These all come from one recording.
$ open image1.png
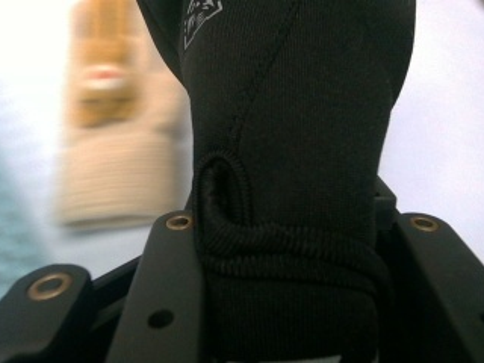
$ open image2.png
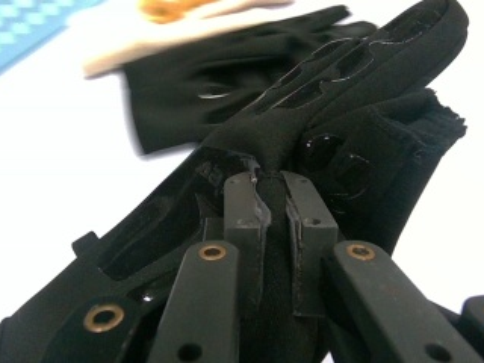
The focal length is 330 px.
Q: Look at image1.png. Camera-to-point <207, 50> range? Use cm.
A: 7.7
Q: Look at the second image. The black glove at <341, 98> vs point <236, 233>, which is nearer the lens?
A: point <236, 233>
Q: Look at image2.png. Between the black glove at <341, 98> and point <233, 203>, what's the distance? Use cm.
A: 6.3
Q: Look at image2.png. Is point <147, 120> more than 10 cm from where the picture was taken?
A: Yes
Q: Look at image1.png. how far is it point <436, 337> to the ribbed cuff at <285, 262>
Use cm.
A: 2.9
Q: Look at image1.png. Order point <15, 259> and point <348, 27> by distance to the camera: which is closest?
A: point <348, 27>
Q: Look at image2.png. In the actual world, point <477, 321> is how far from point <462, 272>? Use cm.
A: 13.6
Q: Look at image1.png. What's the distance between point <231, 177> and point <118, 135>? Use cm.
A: 15.6
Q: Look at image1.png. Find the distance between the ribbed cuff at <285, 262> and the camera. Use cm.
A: 6.2
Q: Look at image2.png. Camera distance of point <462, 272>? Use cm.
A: 16.6
